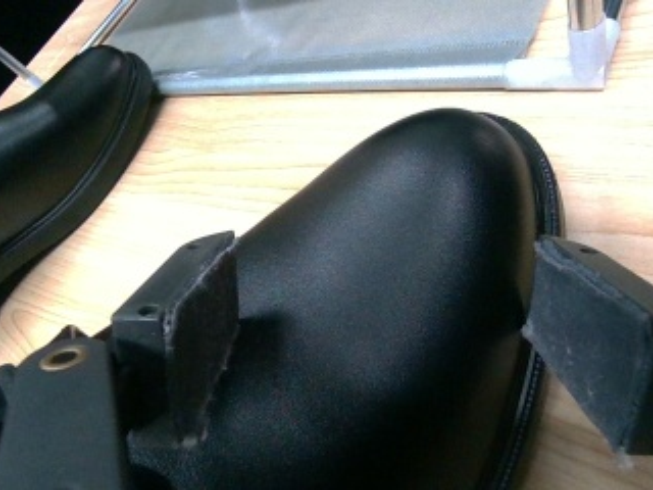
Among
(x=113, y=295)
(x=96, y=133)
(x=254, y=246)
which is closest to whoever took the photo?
(x=254, y=246)

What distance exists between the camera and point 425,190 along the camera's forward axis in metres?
0.115

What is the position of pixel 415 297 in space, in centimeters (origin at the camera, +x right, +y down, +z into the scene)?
(1.9, 1.1, 9.6)

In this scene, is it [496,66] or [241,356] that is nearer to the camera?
[241,356]

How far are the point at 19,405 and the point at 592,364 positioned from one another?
0.087 metres

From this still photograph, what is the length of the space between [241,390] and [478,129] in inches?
3.89

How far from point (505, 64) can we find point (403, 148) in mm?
81

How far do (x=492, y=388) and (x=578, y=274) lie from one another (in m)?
0.031

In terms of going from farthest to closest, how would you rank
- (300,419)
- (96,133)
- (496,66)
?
(96,133) → (496,66) → (300,419)

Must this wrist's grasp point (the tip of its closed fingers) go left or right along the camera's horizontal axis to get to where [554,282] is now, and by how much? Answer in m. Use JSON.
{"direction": "right", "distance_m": 0.034}

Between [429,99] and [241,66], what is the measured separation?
148 millimetres

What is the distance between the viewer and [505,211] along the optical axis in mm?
110

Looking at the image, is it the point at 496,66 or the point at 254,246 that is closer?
the point at 254,246

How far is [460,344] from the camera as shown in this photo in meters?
0.092

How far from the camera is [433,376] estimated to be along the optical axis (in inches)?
3.51

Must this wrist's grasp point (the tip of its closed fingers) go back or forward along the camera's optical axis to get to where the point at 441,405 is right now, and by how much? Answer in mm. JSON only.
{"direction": "back", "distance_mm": 24}

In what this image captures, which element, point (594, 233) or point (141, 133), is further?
point (141, 133)

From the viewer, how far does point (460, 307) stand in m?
0.094

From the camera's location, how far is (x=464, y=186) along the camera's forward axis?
4.39 inches

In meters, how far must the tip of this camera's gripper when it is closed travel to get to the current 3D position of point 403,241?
0.012

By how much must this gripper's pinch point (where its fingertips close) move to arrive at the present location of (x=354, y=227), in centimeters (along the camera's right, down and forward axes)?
(-0.5, -1.1, 0.4)

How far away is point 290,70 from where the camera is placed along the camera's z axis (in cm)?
25.6

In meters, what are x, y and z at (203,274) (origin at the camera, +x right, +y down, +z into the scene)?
(-0.022, 0.005, 0.081)

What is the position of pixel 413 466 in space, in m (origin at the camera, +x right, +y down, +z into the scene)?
(0.017, 0.043, 0.086)

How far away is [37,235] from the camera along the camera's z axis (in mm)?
281

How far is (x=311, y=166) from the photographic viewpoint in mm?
213
